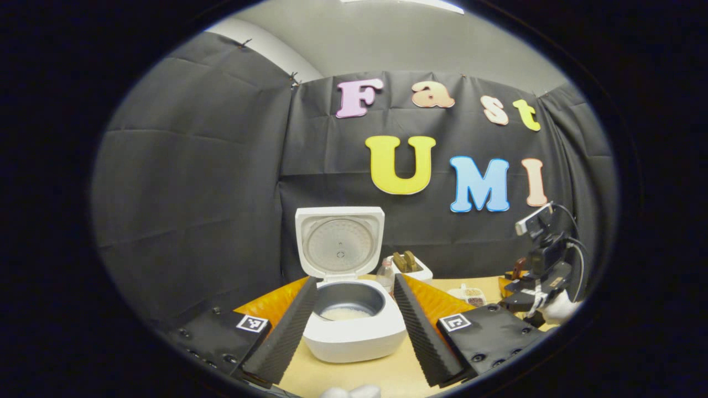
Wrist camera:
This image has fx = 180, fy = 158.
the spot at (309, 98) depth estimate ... 104.1 centimeters
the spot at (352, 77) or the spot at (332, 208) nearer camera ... the spot at (332, 208)
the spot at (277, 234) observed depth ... 97.7 centimeters
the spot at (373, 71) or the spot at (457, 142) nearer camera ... the spot at (457, 142)
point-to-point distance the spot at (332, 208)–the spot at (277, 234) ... 65.4 centimeters
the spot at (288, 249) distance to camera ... 103.6 centimeters
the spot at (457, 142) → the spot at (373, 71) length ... 84.9 centimeters
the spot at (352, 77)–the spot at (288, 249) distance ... 143.2 centimeters
